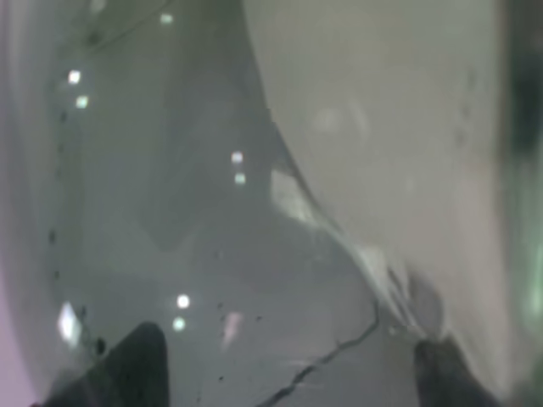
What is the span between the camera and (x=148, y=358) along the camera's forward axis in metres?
0.102

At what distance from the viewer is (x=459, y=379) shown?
0.314 ft

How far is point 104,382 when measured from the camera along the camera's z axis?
3.62 inches

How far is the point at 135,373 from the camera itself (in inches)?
3.78

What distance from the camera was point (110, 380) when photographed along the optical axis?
0.093m

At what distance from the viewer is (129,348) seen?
10.3cm
